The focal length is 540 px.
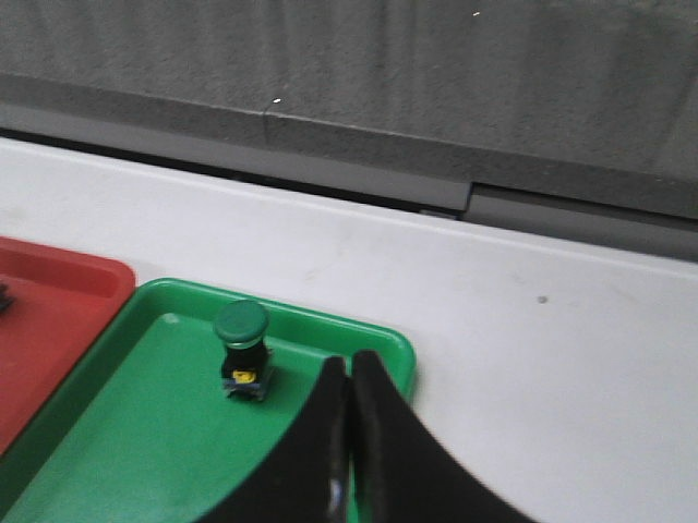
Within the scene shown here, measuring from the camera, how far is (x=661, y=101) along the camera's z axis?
1.905 feet

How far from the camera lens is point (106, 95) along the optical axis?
23.40 inches

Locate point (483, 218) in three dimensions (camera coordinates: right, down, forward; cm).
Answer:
(14.9, -3.3, 58.1)

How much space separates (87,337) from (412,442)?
40.6cm

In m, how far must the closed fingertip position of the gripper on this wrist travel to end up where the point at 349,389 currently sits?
0.022

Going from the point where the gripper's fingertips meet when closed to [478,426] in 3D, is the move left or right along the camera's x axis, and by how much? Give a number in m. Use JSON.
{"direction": "right", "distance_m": 0.096}

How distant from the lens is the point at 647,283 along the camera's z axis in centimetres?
51.5

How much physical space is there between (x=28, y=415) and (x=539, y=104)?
0.538 m

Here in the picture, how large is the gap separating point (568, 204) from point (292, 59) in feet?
1.169

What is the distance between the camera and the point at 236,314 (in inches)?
14.92

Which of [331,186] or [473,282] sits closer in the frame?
[473,282]

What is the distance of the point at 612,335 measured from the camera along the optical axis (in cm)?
46.9

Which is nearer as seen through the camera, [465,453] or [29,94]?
[465,453]

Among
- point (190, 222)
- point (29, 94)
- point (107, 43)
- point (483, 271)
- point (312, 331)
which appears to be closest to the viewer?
point (312, 331)

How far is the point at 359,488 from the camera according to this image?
0.088 meters

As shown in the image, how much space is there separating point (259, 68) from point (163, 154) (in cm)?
15.4

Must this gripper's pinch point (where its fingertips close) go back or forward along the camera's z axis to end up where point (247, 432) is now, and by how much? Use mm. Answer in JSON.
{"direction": "forward", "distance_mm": 280}

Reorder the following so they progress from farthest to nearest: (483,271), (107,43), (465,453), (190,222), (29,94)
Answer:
(107,43), (29,94), (190,222), (483,271), (465,453)

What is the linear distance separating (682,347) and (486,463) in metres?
0.212

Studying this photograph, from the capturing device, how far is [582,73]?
628 mm

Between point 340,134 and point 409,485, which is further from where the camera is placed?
point 340,134

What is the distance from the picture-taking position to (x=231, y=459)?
381mm

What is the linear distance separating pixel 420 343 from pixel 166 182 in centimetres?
36.0

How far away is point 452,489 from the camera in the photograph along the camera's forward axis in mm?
66

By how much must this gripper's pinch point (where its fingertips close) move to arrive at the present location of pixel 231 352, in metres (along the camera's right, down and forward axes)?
(-0.084, 0.041, 0.264)

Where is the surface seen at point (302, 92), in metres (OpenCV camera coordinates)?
(-0.047, -0.172, 0.588)

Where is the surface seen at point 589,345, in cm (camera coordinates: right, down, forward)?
(20.7, 8.3, 46.0)
